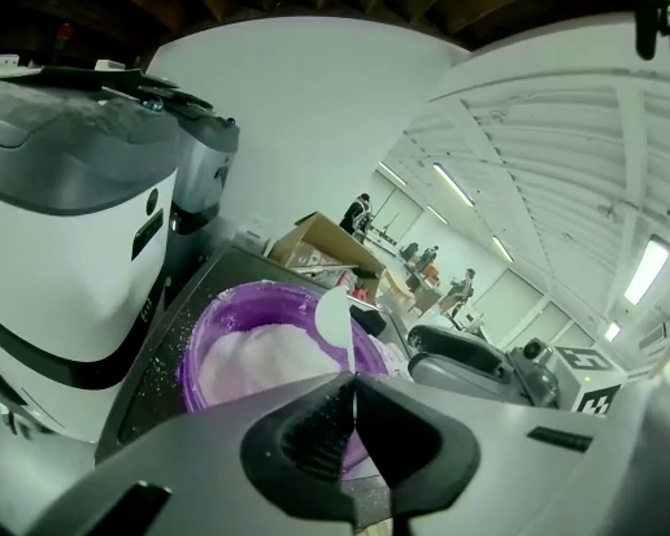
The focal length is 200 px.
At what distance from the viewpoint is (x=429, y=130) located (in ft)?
7.94

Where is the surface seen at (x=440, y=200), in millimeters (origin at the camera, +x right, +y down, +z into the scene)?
(2509, -1647, 4209)

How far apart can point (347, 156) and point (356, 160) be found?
0.229 ft

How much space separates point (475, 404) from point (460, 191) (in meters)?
3.87

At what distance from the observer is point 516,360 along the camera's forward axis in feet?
0.42

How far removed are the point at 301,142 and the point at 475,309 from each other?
5864 millimetres

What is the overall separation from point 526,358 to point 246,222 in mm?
1133

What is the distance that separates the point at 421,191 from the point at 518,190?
247.4 cm

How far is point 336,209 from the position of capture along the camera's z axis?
138.5 centimetres

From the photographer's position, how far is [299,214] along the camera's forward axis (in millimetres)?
1333

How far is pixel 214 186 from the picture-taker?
0.86 m

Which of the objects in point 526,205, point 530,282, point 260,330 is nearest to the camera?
point 260,330

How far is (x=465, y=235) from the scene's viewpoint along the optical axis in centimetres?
458.6

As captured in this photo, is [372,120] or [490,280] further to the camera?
[490,280]

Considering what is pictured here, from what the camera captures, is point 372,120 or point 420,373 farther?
point 372,120

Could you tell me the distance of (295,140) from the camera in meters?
1.06

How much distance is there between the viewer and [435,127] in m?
2.23

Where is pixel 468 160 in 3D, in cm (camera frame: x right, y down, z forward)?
(192.6, -161.8, 233.2)

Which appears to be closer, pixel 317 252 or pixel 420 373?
pixel 420 373

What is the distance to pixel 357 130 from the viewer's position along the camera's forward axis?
1095mm

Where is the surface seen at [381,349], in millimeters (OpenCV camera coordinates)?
(82, 149, 334)

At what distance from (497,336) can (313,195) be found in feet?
18.51

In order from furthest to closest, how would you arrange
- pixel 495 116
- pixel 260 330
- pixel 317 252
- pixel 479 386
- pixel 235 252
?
pixel 495 116 → pixel 317 252 → pixel 235 252 → pixel 260 330 → pixel 479 386
